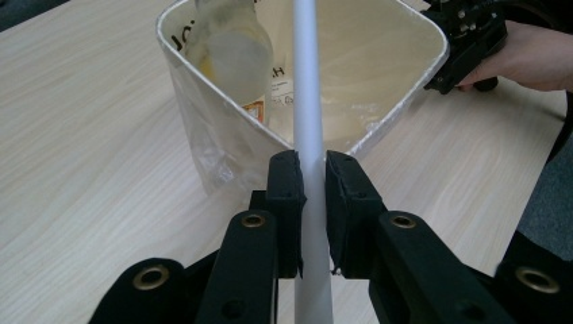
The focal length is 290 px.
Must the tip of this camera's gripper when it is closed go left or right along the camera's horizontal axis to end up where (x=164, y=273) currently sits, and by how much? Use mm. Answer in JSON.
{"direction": "left", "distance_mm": 35}

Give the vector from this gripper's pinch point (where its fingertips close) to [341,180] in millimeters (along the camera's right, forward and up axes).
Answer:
(7, -25, 2)

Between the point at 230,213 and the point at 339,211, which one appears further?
the point at 230,213

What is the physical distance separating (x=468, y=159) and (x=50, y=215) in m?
0.44

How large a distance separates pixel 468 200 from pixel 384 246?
0.979ft

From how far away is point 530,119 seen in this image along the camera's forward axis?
372 millimetres

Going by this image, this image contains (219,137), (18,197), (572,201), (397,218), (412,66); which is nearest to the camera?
(397,218)

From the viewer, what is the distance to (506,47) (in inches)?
12.18

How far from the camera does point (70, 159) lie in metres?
0.29

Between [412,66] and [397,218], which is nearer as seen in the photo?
[397,218]

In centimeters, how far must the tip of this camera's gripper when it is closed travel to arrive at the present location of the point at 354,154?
5.5

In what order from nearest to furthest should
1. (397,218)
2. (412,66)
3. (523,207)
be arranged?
(397,218) → (412,66) → (523,207)

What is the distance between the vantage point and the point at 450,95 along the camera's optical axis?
0.38 meters

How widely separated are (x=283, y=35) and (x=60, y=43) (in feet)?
0.93

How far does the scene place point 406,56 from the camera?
237 mm

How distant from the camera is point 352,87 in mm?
300

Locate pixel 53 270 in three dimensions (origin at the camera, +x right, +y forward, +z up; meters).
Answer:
(-0.199, 0.249, -0.093)

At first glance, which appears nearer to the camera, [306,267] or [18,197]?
[306,267]

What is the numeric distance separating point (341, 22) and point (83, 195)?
0.29 meters

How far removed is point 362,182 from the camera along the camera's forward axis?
0.09 m

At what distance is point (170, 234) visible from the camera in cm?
27.0

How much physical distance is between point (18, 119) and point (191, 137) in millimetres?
240

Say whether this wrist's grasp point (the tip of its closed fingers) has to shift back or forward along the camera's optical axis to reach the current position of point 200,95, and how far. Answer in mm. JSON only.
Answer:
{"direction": "forward", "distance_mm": 66}

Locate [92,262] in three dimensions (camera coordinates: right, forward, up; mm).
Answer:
(-169, 254, -88)

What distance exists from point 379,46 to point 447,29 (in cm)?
13.3

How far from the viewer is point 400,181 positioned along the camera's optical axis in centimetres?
31.6

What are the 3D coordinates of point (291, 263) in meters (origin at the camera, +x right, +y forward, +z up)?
(0.001, 0.081, -0.028)
